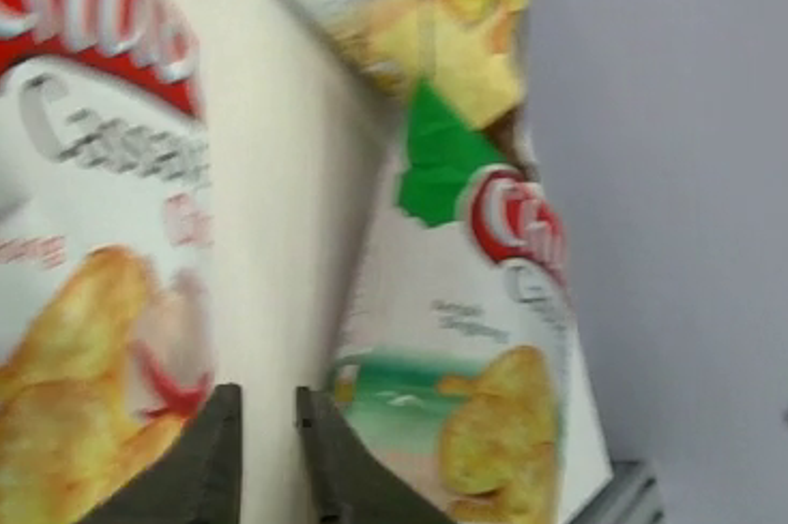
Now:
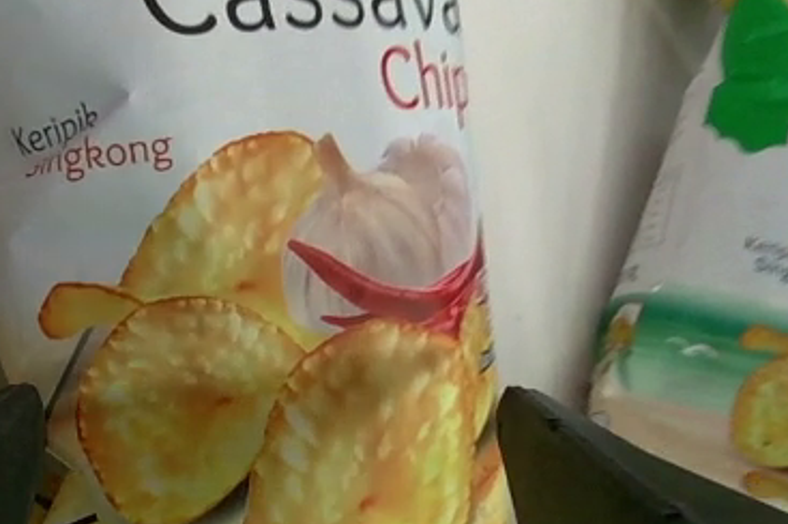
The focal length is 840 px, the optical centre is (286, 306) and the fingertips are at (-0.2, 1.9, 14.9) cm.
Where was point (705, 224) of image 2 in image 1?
[401, 291]
